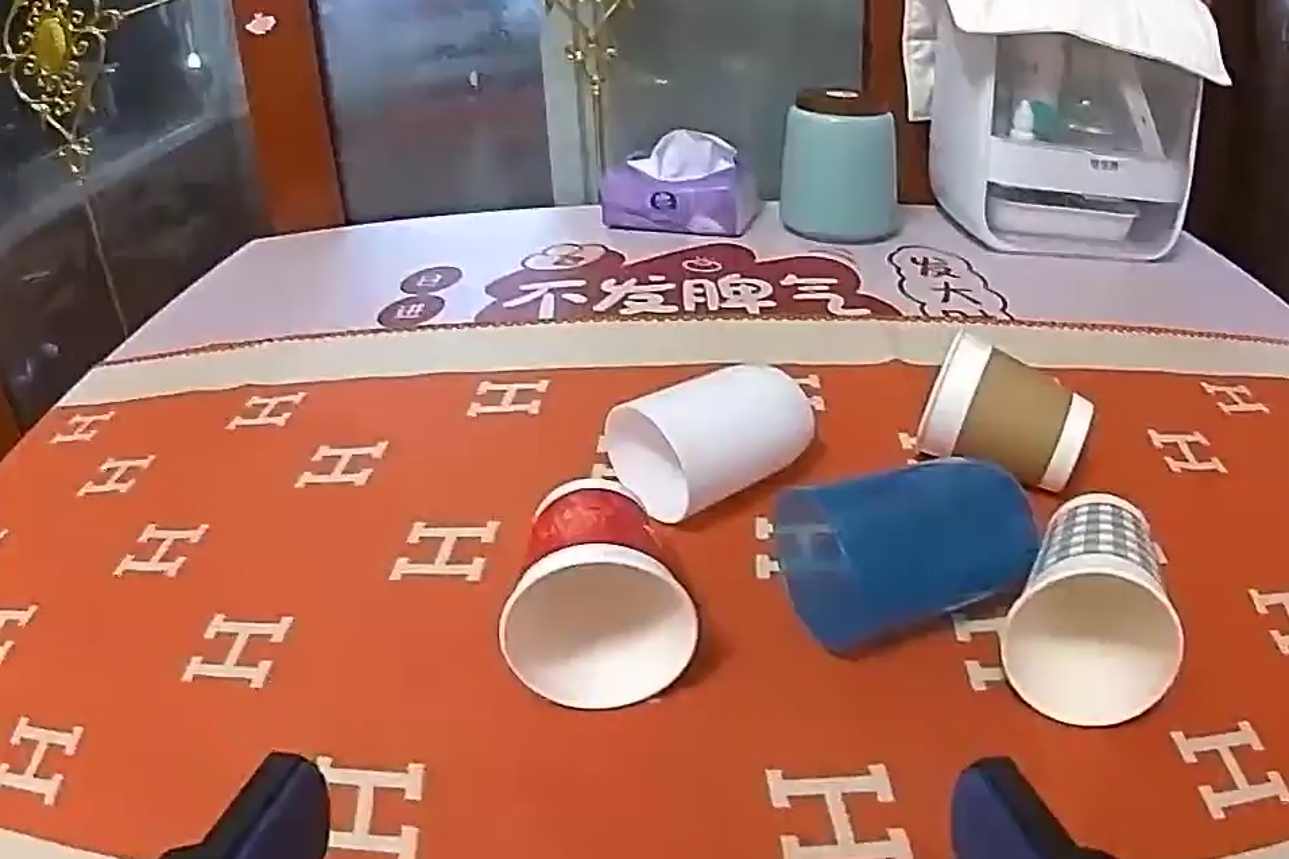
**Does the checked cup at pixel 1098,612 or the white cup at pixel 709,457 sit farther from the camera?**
It's the white cup.

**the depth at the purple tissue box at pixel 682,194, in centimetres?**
I'd estimate 74.5 centimetres.

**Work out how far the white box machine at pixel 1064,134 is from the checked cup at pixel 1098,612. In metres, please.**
Roughly 0.580 metres.

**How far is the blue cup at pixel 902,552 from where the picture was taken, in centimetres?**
Around 31.6 centimetres.

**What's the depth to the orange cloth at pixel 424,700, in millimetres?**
333 millimetres.

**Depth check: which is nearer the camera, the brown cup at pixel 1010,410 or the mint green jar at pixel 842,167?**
That would be the brown cup.

